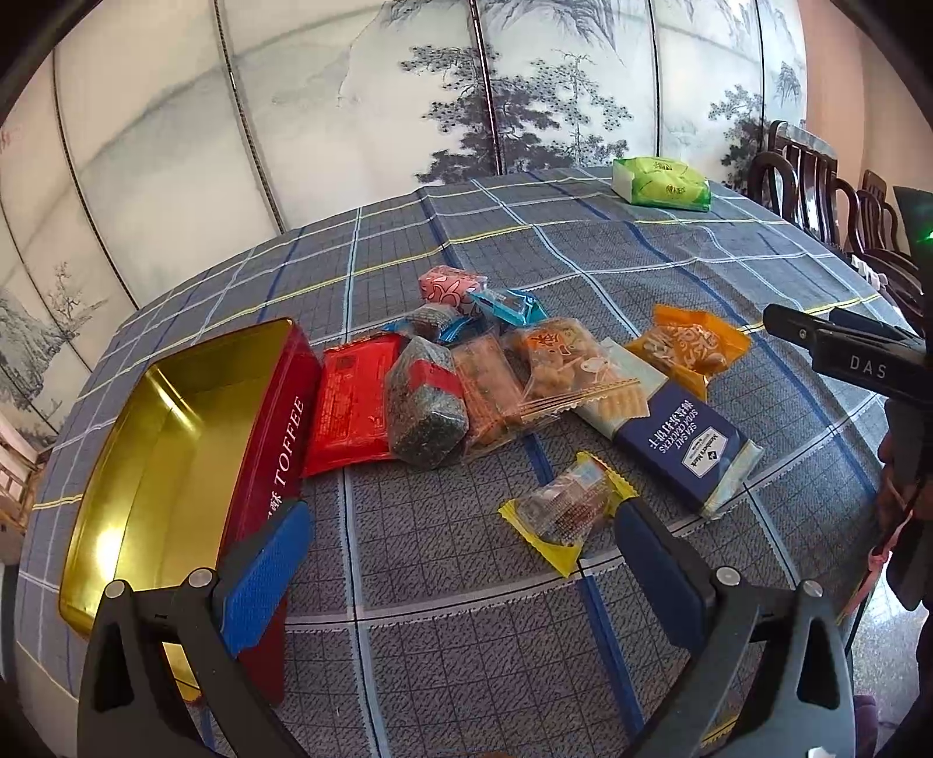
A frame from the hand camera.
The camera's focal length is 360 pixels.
Question: wondering how long the grey-and-red block is
Reply in plain English.
Answer: It comes to about 7.3 cm.

Question: Which is the more faraway one, the blue cracker pack near column 677, row 449 or the red packet? Reply in plain English.
Answer: The red packet is farther.

Question: How wide does the hand have to open to take the grey-and-red block? Reply in plain English.
Answer: Probably around 4.3 cm.

Question: Which is nearer to us in this shot, the yellow-edged snack or the open red toffee tin? Reply in plain English.
Answer: The yellow-edged snack is closest.

